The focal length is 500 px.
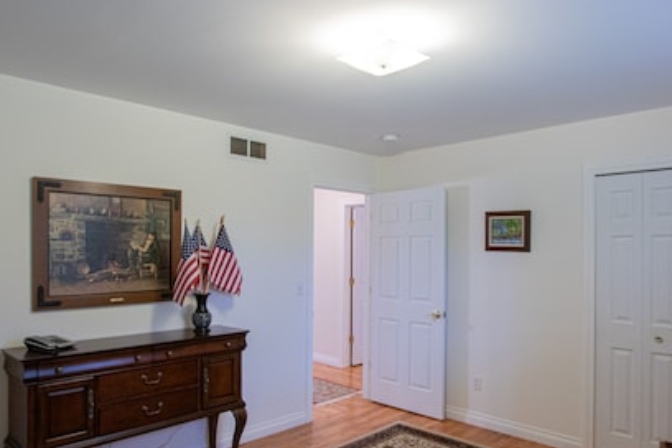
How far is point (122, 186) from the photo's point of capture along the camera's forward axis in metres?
3.22

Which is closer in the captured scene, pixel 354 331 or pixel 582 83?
pixel 582 83

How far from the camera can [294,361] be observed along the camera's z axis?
427 centimetres

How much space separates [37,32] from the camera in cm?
225

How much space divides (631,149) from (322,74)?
7.63ft

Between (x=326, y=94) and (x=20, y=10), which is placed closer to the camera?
(x=20, y=10)

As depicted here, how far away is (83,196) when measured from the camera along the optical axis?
305 centimetres

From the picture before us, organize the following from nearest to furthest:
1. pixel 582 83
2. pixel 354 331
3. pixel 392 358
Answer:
pixel 582 83 < pixel 392 358 < pixel 354 331

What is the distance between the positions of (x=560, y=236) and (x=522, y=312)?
68cm

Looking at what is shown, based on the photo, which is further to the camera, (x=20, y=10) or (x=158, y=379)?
(x=158, y=379)

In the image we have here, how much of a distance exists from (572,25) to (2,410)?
3.49 m

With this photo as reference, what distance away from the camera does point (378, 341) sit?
16.3 ft

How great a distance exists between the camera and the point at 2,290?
8.96 feet

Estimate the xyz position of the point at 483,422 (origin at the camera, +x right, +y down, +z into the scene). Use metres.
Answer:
(1.26, 1.71, 4.27)

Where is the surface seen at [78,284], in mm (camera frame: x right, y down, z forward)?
(-1597, 373, 3008)

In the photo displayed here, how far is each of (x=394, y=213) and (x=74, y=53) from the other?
3.16 metres

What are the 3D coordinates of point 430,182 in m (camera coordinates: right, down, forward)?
(0.88, -0.39, 4.76)

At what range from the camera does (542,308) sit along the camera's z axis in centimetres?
399

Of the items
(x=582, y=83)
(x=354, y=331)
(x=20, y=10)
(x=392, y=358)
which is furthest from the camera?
(x=354, y=331)

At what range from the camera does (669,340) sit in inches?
135

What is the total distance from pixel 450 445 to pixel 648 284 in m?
1.83

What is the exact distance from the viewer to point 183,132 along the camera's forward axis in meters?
3.59

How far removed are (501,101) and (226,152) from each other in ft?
6.58
